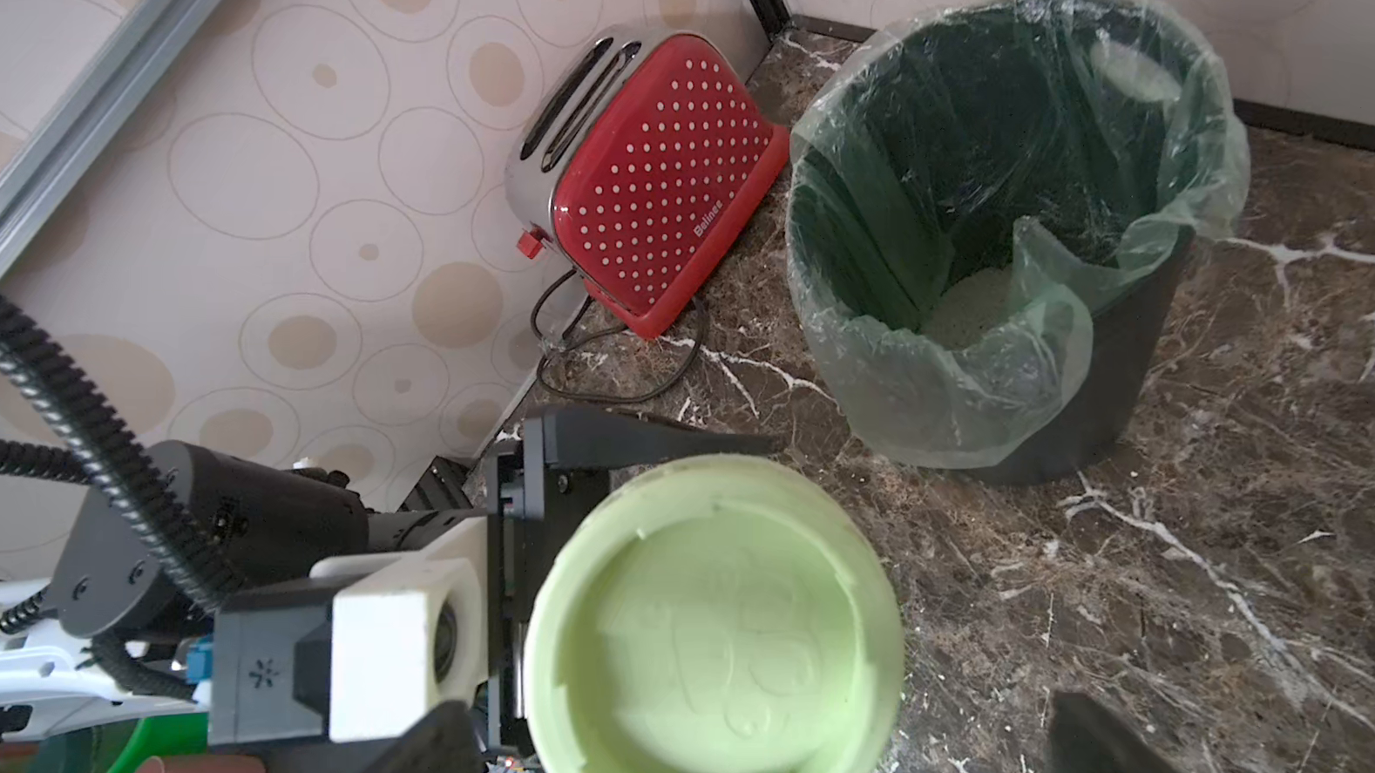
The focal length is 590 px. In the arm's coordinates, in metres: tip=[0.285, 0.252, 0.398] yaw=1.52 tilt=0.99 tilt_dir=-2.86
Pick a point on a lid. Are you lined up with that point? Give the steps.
Lid: pixel (714, 673)
Spot straight below the gripper: (833, 723)
Gap right in the picture ~ -0.021 m
Gap up in the picture ~ 0.009 m
Picture right, in the arm's axes = (cos(yaw), sin(yaw)) = (cos(1.52), sin(1.52)) = (0.051, 0.999)
Picture up, in the arm's axes = (-sin(yaw), cos(yaw)) = (-0.999, 0.051)
Move = gap right * picture right + gap up * picture up = -0.021 * (0.051, 0.999) + 0.009 * (-0.999, 0.051) = (-0.010, -0.021) m
New position = tip + move = (0.285, 0.252) + (-0.010, -0.021) = (0.275, 0.231) m
Length of the move = sqrt((-0.010)**2 + (-0.021)**2) = 0.023 m
Lined up (within 0.02 m)? 0.023 >= 0.02, so no
